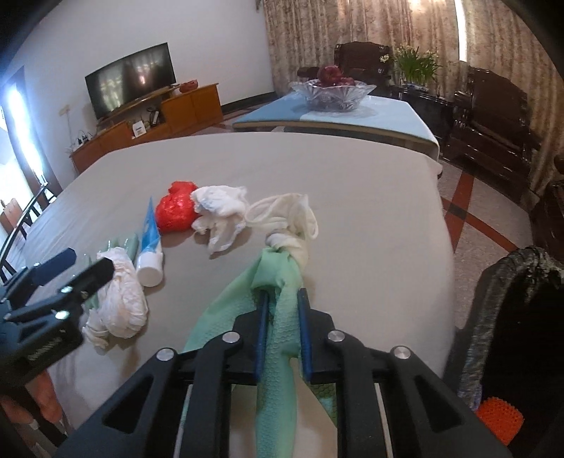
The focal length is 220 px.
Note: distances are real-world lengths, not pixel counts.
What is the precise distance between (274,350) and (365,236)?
0.499ft

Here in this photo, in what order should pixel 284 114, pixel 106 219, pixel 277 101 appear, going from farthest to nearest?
pixel 277 101
pixel 284 114
pixel 106 219

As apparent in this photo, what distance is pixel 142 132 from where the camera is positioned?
202.9 cm

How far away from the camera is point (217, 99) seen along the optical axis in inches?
95.91

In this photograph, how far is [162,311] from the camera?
16.7 cm

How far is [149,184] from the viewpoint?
354mm

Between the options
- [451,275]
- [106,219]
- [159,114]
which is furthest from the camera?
[159,114]

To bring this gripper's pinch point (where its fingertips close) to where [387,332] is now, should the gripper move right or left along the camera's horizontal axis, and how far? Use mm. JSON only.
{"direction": "right", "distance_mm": 77}

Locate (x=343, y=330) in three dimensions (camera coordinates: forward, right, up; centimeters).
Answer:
(14.3, 4.4, -6.6)

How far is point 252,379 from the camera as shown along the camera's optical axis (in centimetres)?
6.0

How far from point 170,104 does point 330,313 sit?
2.935m

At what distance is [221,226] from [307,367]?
16.3cm

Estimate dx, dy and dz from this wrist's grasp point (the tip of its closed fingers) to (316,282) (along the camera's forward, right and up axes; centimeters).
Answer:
(4.5, 2.6, 0.2)

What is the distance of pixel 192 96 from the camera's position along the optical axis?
7.134 ft

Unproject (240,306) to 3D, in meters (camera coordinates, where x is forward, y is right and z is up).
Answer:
(0.119, -0.024, -0.038)

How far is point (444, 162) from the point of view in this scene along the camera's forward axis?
131.0 cm

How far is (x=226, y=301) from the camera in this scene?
0.124 m

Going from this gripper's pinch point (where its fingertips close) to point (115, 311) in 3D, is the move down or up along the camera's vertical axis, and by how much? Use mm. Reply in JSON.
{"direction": "down", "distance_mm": 22}

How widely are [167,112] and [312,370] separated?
2.962 metres

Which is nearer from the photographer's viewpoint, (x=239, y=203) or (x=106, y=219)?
(x=239, y=203)

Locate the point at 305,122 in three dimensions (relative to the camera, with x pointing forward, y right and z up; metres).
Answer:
(0.497, 0.060, 0.304)

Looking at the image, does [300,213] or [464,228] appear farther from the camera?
[464,228]

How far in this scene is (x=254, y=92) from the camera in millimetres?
3088

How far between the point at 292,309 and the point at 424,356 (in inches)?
4.41

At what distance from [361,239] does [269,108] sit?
658 mm

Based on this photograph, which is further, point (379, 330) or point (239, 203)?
point (239, 203)

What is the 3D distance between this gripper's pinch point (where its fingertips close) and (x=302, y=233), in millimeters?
43
